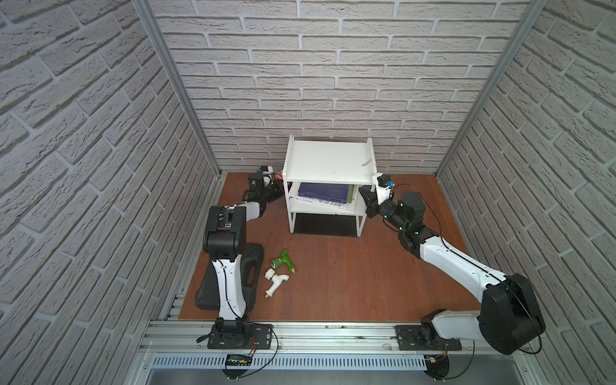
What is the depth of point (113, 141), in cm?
61.6
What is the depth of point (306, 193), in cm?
87.4
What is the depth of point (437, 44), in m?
0.802
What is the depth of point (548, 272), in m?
0.672
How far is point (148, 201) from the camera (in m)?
0.752
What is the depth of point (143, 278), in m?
0.743
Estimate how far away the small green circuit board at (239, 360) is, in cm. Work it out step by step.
True size: about 8.5 cm
Opposite edges: (226, 359), (252, 360)
Size in the image = sqrt((252 - 226)^2 + (360 - 359)^2) = 26 px
Focal length: about 230 px
Depth = focal length * true size / size in the image = 230 * 8.5 / 26 = 75.2 cm
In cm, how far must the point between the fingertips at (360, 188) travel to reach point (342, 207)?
10.6
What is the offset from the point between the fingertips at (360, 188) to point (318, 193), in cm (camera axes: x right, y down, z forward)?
-14.2, 1.6, 7.3
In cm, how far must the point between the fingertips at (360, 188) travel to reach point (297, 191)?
24.2
